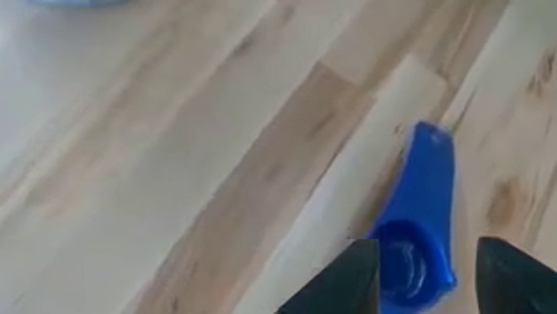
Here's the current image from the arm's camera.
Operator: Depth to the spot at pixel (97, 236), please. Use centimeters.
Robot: 30.6
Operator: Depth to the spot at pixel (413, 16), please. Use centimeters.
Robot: 40.2
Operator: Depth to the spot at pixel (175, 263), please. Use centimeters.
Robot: 30.9
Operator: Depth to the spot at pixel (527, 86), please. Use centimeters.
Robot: 40.5
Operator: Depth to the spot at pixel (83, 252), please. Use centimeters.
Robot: 30.2
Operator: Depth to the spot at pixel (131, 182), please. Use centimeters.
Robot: 31.8
